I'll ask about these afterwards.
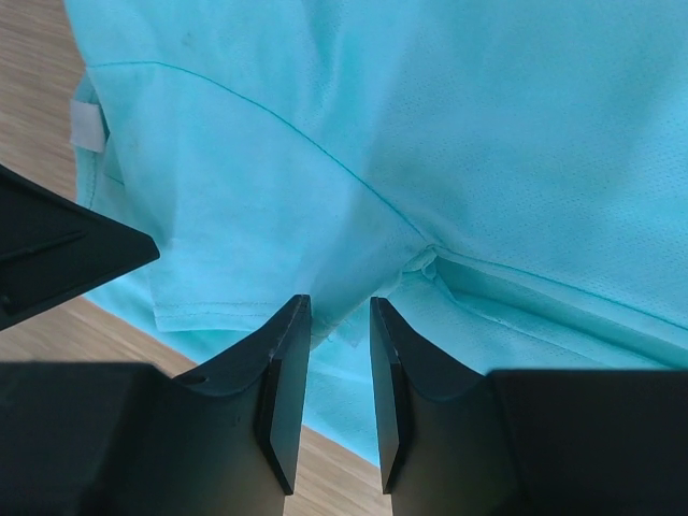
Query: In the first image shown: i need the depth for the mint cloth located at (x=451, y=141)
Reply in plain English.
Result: It's about 149 millimetres away.
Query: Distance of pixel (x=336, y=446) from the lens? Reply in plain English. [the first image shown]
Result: Its depth is about 227 millimetres.
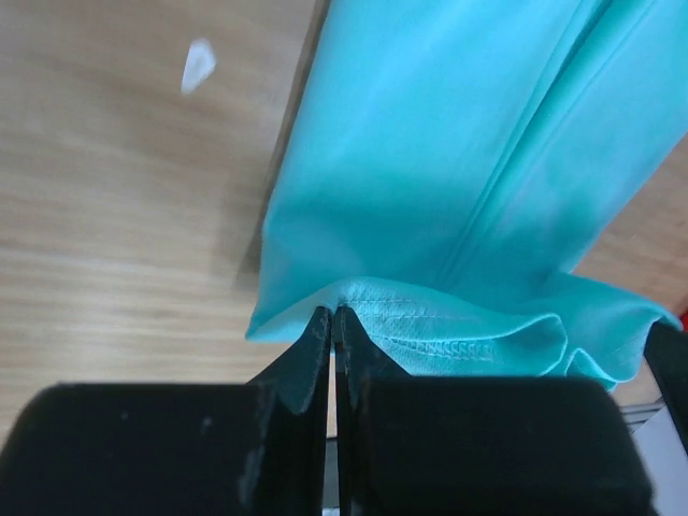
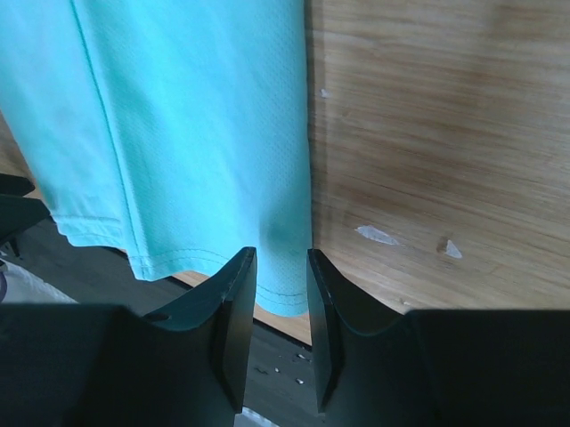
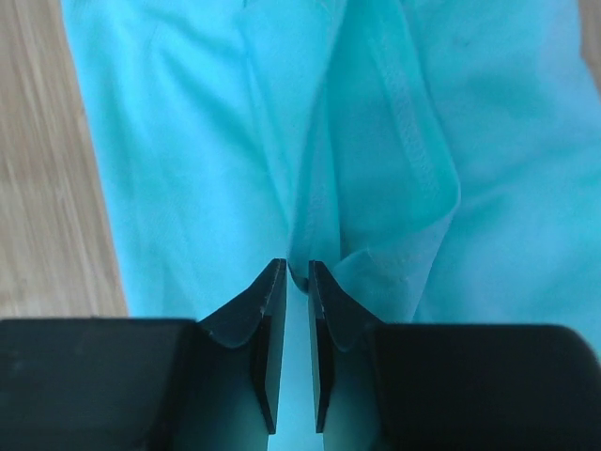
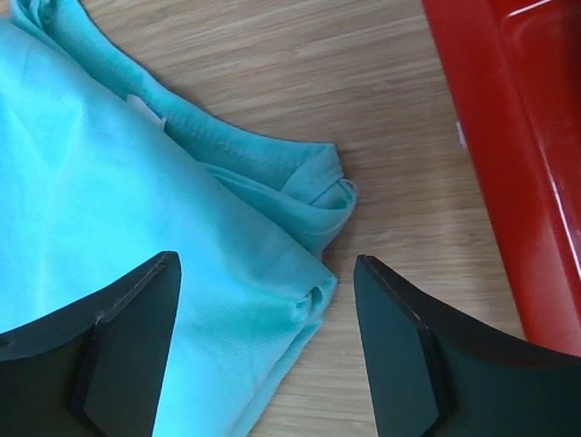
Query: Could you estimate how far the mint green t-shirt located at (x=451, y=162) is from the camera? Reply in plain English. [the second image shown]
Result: Looks like 199 millimetres.
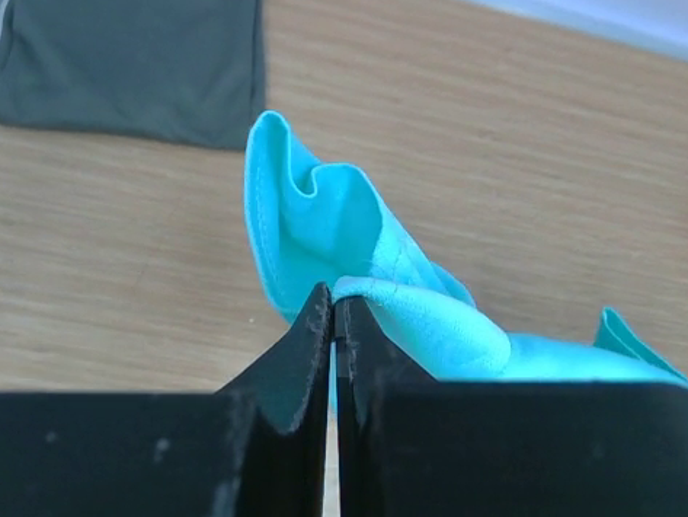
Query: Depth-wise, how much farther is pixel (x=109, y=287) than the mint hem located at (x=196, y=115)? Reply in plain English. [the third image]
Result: By about 145 millimetres.
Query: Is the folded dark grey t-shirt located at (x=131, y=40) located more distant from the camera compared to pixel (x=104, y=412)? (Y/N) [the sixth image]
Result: Y
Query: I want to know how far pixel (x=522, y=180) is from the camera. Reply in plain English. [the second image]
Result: About 222 millimetres from the camera.
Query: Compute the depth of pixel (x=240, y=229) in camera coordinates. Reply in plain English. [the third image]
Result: I'd estimate 171 millimetres.
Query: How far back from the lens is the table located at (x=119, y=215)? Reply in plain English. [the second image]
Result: I'd say 156 millimetres.
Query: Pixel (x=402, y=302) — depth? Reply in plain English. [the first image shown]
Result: 176 millimetres, roughly.
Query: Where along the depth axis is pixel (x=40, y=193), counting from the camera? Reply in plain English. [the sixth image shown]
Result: Maybe 504 millimetres.
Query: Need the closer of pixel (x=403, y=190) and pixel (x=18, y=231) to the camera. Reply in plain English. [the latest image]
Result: It looks like pixel (x=18, y=231) is nearer.
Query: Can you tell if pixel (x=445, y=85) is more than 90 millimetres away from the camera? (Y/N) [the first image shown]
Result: Y
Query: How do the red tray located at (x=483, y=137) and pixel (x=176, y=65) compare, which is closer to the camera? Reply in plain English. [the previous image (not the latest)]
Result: the red tray located at (x=483, y=137)
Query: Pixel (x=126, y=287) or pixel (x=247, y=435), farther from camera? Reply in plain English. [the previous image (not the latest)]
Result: Pixel (x=247, y=435) is the farther one.
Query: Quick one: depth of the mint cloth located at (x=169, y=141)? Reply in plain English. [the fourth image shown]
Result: Roughly 174 millimetres from the viewpoint.
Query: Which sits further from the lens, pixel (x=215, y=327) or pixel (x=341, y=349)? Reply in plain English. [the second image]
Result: Pixel (x=215, y=327) is the farther one.
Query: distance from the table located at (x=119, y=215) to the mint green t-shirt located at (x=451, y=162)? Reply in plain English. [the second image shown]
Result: I get 144 millimetres.
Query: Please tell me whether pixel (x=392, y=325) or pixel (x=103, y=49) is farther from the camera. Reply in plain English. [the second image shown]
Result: Pixel (x=392, y=325) is the more distant one.
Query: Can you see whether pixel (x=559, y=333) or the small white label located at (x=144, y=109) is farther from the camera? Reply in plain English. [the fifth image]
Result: That's the small white label located at (x=144, y=109).
